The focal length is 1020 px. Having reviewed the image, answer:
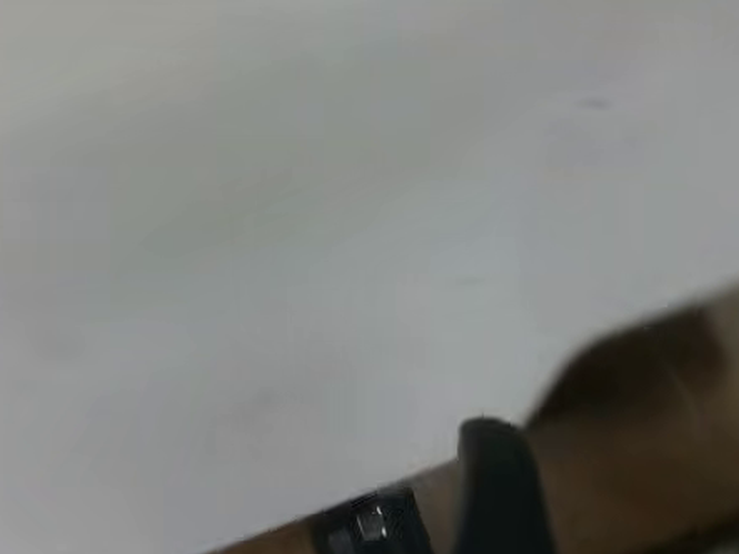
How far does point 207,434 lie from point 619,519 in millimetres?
1036

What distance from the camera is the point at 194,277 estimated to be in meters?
0.411

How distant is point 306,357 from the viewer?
15.96 inches

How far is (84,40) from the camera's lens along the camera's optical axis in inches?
16.91

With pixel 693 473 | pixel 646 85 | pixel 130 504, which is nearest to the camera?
pixel 130 504

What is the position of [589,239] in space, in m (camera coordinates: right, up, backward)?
(0.089, 0.015, -0.418)

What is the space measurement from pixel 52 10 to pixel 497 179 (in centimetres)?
20.2

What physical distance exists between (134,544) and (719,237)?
0.855 feet

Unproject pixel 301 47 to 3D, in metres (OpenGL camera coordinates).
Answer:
(-0.029, 0.098, -0.431)

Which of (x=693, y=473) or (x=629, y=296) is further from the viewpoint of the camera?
(x=693, y=473)

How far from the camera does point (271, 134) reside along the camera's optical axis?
16.67 inches

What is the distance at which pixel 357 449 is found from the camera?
39.9 cm

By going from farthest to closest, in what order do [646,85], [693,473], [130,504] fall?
[693,473]
[646,85]
[130,504]

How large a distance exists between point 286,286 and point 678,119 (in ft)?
0.578

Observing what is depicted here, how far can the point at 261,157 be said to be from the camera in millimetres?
421

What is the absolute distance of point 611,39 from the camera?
435 millimetres

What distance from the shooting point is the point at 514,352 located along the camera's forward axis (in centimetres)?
40.8

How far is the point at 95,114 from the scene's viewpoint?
42.3 cm

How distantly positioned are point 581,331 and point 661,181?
0.235ft

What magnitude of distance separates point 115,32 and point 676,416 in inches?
43.07

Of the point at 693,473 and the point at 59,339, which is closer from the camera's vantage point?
the point at 59,339

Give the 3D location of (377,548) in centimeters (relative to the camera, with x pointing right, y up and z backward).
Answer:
(0.9, -30.0, -113.7)
